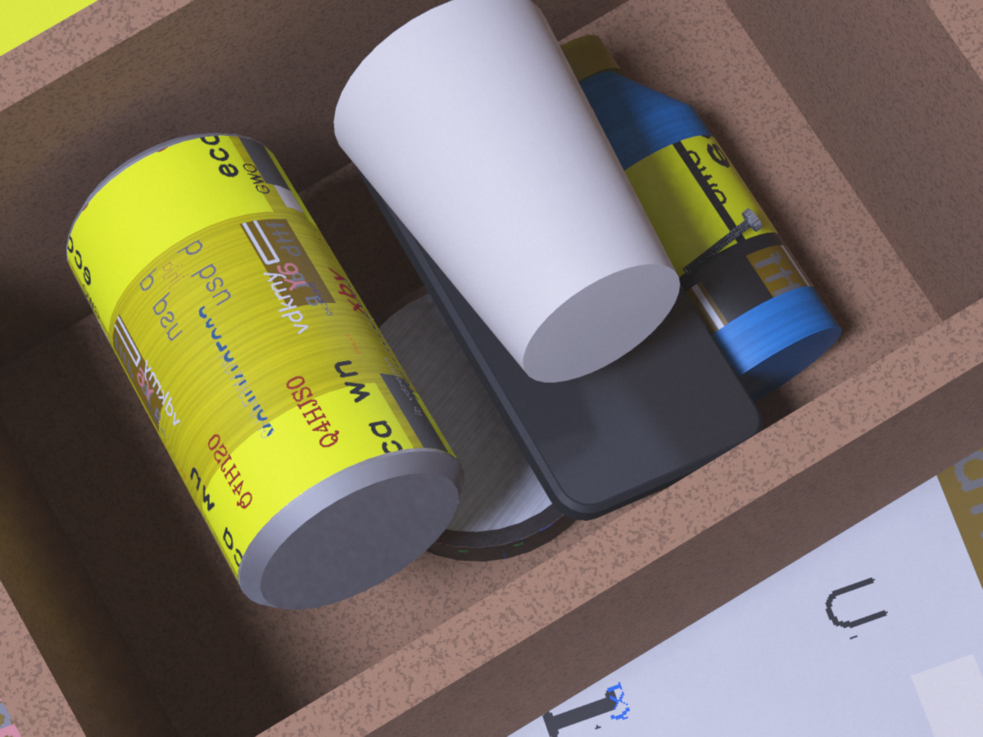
Question: Give me the depth of the can at (262, 372).
Answer: approximately 60.8 cm

Question: From where this photo was taken, how far away is the bolt at (726, 240)?
Answer: approximately 70.1 cm

Question: What's the distance from my viewpoint to pixel (18, 39)?
Answer: approximately 79.6 cm

Question: For the log: distance between the cup at (509, 183) and the can at (262, 372)?
Answer: approximately 8.1 cm

Question: How far back from the lens is the cup at (509, 183)?
Answer: approximately 61.8 cm

Question: What is the depth value of pixel (935, 205)?
Answer: approximately 68.9 cm

